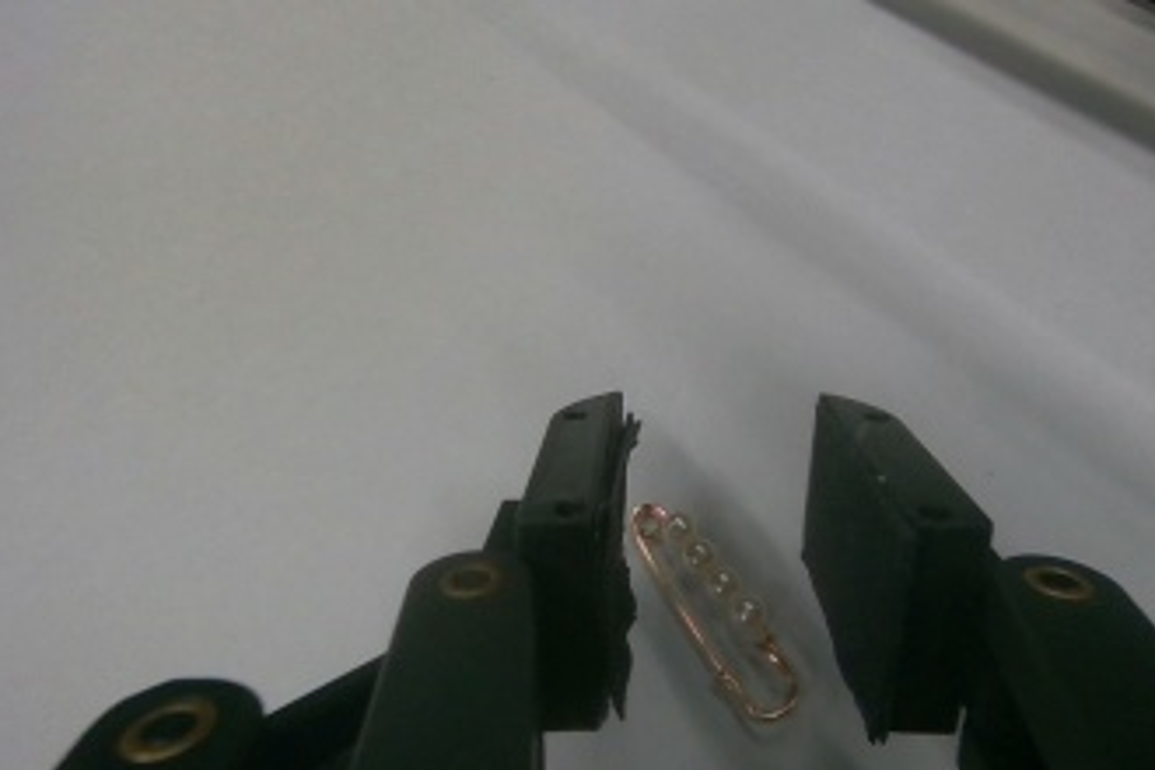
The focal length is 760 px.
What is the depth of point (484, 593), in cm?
6.8
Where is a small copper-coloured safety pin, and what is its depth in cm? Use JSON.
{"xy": [715, 614], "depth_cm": 11.7}
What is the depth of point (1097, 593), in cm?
6.6
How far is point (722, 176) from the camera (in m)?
0.16
